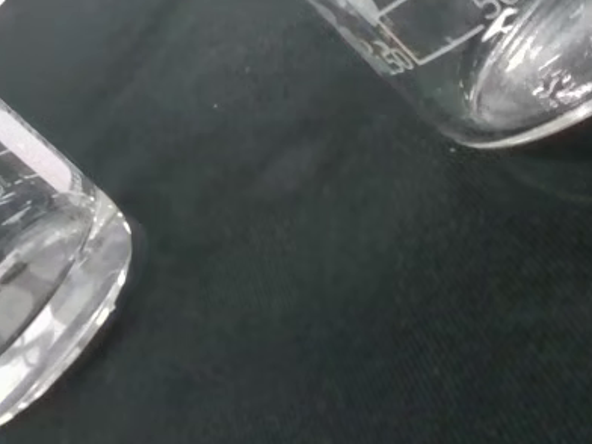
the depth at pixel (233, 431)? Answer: 14.0cm
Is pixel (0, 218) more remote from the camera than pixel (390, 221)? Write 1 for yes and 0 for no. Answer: 1
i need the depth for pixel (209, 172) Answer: 20.8cm
